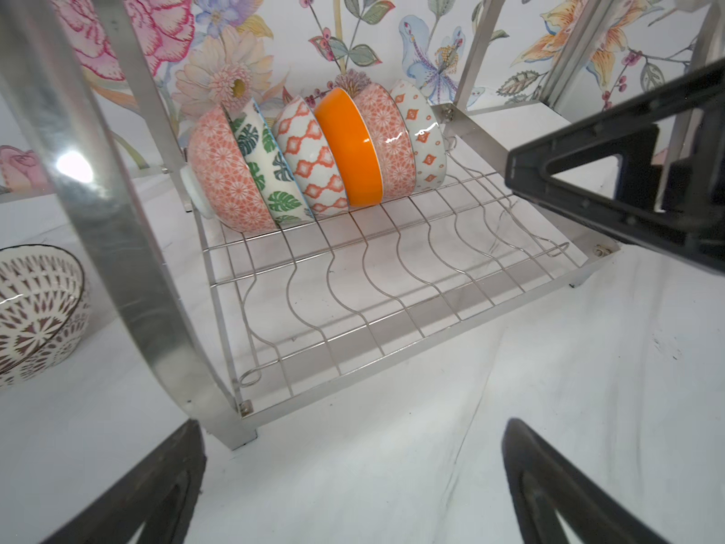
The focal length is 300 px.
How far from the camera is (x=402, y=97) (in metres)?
0.299

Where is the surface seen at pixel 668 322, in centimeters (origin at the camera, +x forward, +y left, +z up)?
(34.6, -33.6, -5.1)

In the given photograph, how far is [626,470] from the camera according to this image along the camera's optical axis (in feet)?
0.843

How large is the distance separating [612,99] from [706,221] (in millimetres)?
685

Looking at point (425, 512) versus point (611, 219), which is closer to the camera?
point (611, 219)

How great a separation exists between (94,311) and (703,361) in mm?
608

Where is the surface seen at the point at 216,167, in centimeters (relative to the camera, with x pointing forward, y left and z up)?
(23.6, 11.5, 7.8)

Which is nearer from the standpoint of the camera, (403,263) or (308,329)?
(308,329)

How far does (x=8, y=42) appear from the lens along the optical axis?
77mm

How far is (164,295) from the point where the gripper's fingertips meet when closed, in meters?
0.088

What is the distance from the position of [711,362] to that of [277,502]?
43.5 centimetres

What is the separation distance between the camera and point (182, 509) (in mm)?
84

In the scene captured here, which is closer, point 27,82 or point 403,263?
point 27,82

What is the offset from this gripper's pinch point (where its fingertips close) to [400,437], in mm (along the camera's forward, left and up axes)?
(157, -34, -77)

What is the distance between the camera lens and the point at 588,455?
261 millimetres

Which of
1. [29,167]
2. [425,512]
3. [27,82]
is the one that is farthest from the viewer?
[29,167]

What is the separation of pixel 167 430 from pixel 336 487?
0.450 ft

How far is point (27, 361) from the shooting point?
20.1 cm

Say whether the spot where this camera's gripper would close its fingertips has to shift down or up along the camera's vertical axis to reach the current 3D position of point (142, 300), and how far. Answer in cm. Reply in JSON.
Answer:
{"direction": "up", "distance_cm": 3.8}

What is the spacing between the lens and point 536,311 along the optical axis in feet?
1.102

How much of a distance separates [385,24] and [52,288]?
0.513 m

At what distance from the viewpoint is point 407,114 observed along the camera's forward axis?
0.294 m

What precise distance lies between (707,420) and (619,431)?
92mm

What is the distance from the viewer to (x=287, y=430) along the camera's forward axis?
0.805ft

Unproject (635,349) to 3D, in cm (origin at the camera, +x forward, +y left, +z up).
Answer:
(32.3, -28.0, -7.4)

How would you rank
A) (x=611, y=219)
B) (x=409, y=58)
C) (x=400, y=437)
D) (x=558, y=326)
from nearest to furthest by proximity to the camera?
(x=611, y=219) → (x=400, y=437) → (x=558, y=326) → (x=409, y=58)

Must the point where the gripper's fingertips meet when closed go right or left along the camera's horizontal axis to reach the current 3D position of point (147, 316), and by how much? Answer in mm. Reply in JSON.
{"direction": "left", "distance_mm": 81}
